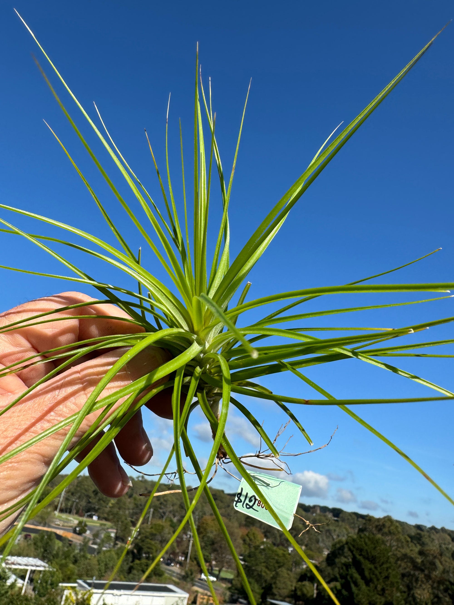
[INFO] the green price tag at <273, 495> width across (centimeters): 3.3
